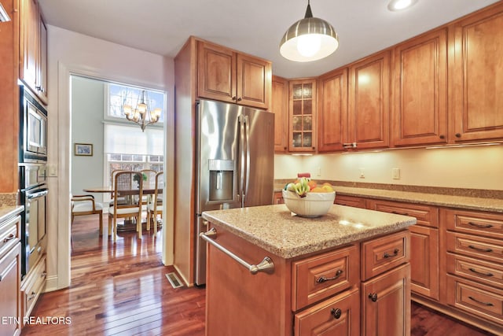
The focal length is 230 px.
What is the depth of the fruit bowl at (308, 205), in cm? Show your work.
Edges: (283, 199), (334, 201)
Actual span: about 25.5 cm
Span in pixels = sqrt((334 - 283)^2 + (201 - 199)^2) = 51 px
Distance from the camera = focal length * actual span / span in pixels = 230 * 25.5 / 51 = 115.0 cm
